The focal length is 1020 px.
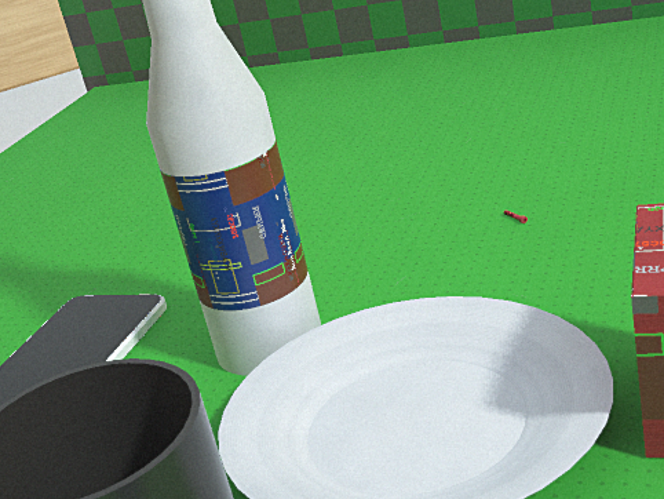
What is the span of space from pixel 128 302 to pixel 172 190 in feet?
0.49

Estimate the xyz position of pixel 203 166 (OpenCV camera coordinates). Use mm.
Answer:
(-61, -40, 484)

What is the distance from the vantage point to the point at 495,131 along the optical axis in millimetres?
779

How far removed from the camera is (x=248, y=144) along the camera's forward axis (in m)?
0.49

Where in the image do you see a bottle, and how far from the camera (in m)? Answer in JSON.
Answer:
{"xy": [219, 163], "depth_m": 0.484}

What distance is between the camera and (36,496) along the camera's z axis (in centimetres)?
40.0

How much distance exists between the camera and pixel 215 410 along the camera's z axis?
51.4 cm

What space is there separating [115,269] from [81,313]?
75 mm

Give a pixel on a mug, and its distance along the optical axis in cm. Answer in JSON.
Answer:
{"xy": [98, 448], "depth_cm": 41.3}

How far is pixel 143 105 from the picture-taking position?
1.06 metres

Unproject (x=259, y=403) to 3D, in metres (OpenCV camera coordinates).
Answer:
(-0.034, 0.073, 0.485)

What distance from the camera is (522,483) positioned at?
395 millimetres

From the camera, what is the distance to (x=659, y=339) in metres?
0.39

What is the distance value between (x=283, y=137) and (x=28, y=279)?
26.1 centimetres

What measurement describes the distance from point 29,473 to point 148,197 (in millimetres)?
433

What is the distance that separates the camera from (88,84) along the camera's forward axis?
3.849 feet

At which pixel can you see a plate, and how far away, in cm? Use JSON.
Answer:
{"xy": [415, 415], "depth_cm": 46.9}
